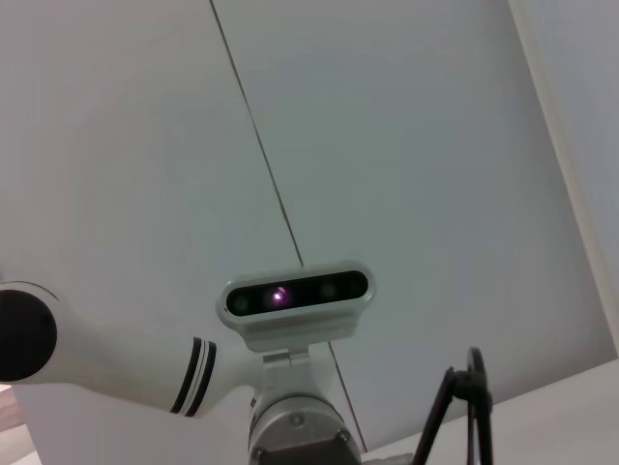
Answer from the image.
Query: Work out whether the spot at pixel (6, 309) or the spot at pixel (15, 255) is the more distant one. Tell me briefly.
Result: I think the spot at pixel (15, 255).
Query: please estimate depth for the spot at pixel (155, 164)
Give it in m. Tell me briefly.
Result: 0.719 metres or so.
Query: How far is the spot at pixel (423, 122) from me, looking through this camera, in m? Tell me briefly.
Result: Close to 0.758 metres.
